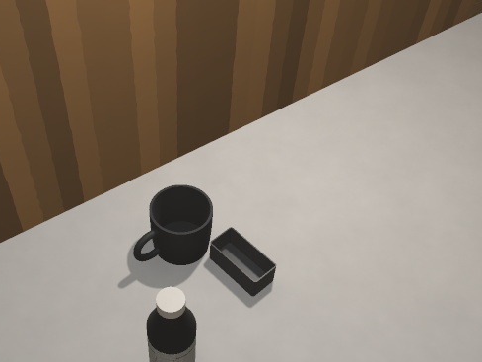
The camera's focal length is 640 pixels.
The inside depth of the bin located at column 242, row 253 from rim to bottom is 33 mm.
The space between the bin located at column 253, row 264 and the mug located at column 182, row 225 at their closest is 5 mm.
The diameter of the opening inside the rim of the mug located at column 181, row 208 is 77 mm.
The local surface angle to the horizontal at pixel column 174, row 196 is 89°.
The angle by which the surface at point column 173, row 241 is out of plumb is 1°.
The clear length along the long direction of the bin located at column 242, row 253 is 84 mm.
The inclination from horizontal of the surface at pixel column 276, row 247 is 0°.
